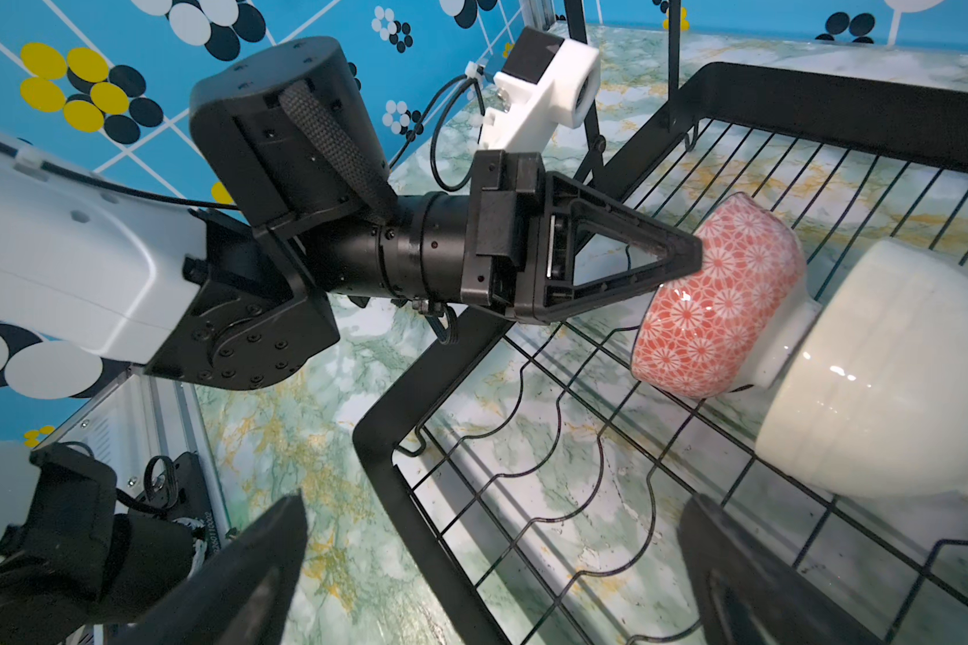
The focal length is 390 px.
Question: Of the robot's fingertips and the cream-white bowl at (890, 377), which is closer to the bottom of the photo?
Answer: the robot's fingertips

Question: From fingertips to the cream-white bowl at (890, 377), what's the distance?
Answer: 16.0 centimeters

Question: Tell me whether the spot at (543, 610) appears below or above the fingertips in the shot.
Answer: below

